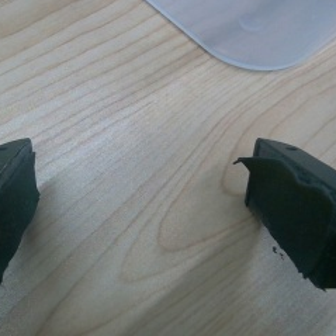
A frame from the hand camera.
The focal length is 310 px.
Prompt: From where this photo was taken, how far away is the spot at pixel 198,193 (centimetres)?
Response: 10.9cm

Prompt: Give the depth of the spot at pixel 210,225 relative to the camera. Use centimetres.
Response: 10.5cm

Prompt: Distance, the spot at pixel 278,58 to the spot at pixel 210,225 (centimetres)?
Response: 8.3cm

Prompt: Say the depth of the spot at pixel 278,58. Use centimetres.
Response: 14.1cm

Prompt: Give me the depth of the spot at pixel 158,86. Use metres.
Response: 0.126m

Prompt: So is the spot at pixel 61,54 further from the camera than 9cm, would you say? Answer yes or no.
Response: Yes

